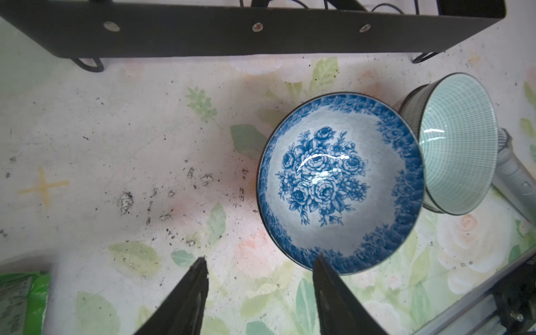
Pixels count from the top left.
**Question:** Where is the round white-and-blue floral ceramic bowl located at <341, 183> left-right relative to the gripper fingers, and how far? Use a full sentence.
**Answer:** The left-right offset of the round white-and-blue floral ceramic bowl located at <341, 183> with respect to the end effector is 7.6 centimetres right.

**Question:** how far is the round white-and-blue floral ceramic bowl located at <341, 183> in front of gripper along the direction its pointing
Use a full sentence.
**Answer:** The forward distance from the fingertips along the gripper's pointing direction to the round white-and-blue floral ceramic bowl located at <341, 183> is 8.5 centimetres.

